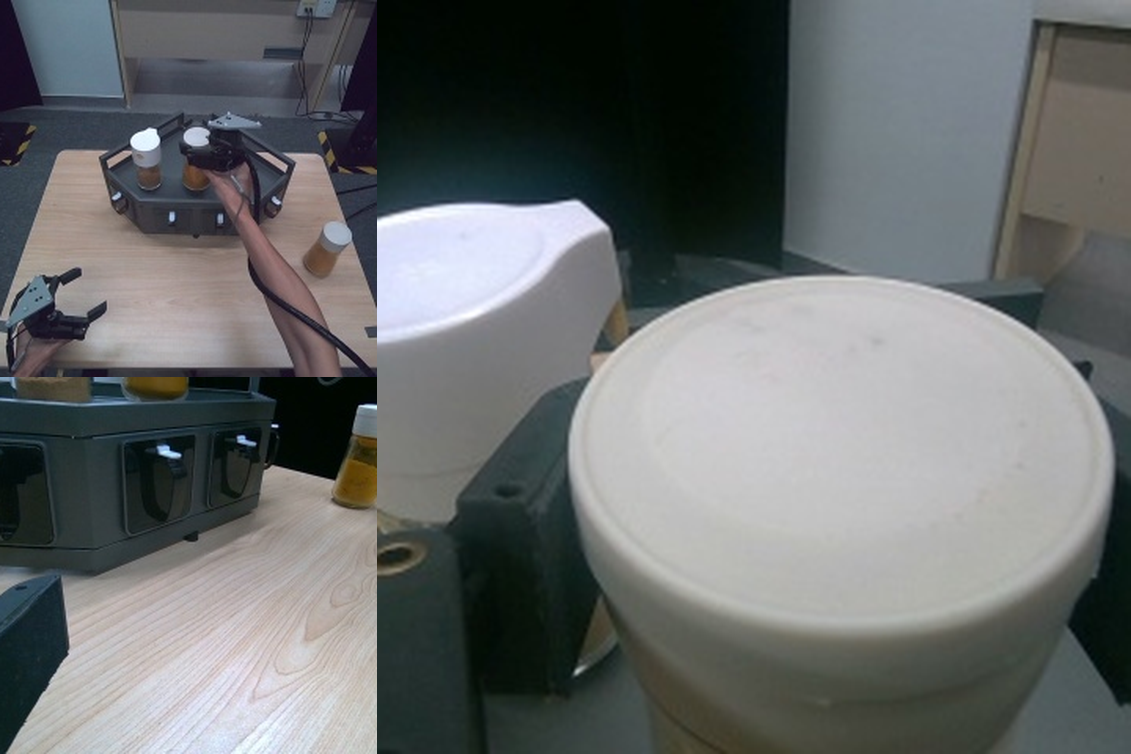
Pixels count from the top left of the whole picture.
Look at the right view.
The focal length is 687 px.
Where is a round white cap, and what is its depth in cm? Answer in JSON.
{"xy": [843, 457], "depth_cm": 7.2}
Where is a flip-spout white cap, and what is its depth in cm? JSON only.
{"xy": [441, 338], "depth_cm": 12.4}
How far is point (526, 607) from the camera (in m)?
0.077
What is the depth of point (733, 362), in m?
0.086
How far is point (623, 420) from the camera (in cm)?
7.8
